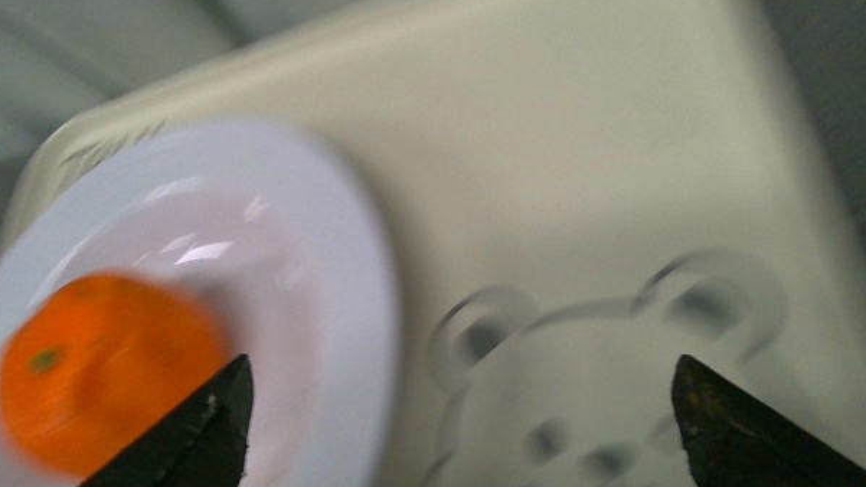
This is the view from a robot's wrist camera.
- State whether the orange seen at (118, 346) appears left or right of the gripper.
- left
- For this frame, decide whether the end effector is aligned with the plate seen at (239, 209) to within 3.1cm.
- no
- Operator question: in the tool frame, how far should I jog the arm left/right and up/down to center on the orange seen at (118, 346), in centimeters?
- 9.6cm to the left; 4.6cm down
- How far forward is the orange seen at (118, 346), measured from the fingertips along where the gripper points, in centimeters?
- 6.0cm
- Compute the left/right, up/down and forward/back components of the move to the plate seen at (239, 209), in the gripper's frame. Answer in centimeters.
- 7.1cm to the left; 2.8cm down; 11.8cm forward
